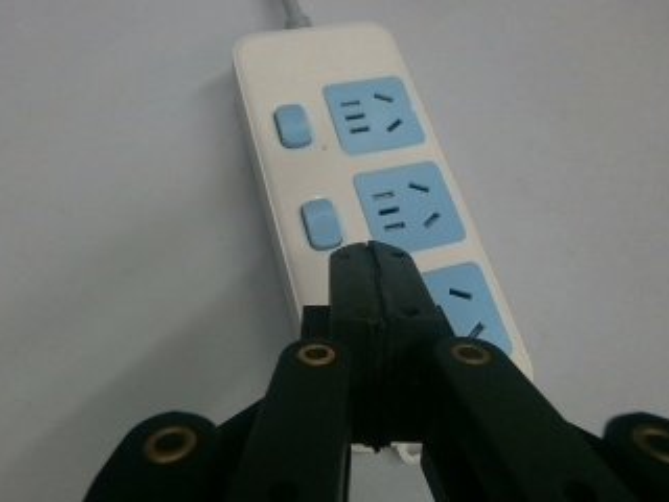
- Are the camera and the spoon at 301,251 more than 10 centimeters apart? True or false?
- No spoon visible
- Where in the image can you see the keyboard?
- Not in view
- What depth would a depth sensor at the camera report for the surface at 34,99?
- 19.7 centimeters
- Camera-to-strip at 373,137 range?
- 17.8 centimeters
